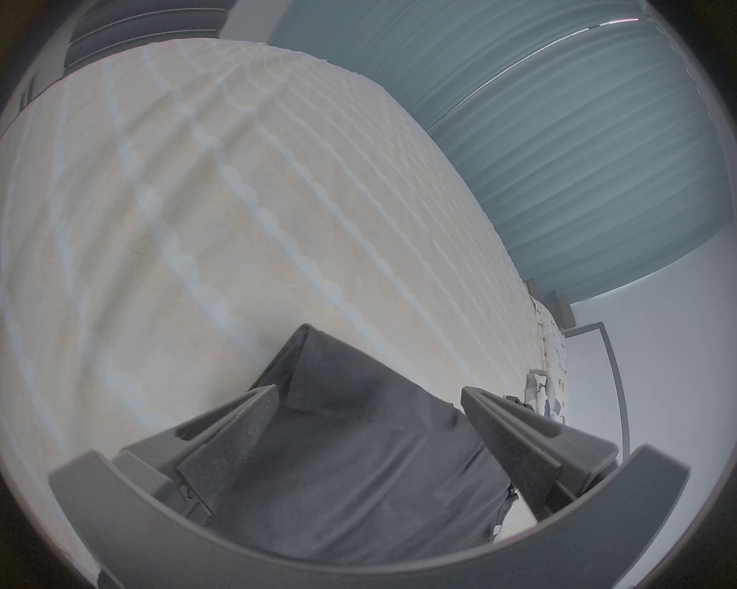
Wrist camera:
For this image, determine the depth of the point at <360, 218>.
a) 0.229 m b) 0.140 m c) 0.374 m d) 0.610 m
a
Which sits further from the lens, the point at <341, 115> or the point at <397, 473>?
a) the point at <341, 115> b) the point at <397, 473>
a
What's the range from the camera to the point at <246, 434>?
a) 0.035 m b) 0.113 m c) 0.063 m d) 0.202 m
c
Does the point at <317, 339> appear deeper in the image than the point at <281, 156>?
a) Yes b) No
b
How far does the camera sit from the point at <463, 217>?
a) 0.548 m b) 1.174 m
a
